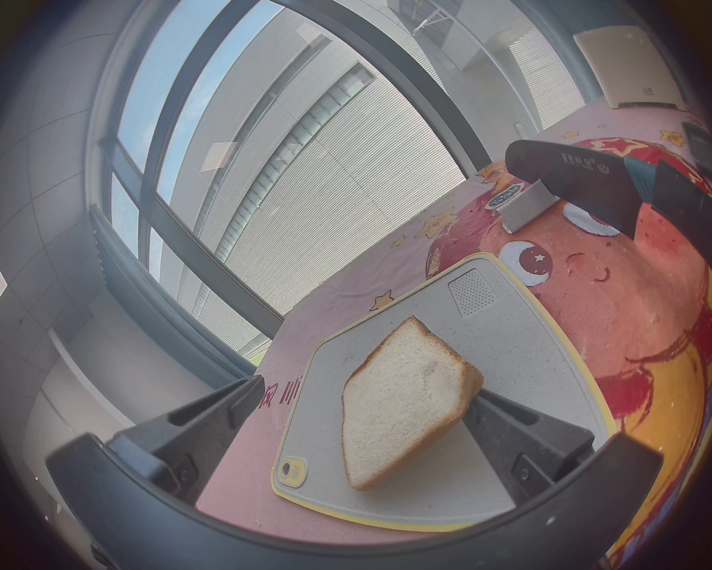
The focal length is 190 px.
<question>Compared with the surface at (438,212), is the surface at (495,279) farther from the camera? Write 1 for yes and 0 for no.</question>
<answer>0</answer>
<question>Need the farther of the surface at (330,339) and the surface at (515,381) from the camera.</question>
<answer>The surface at (330,339)</answer>
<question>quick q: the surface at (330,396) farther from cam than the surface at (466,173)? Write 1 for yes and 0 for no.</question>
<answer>0</answer>
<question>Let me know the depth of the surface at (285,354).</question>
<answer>Approximately 360 mm</answer>
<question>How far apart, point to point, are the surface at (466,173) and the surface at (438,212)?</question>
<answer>Approximately 445 mm</answer>
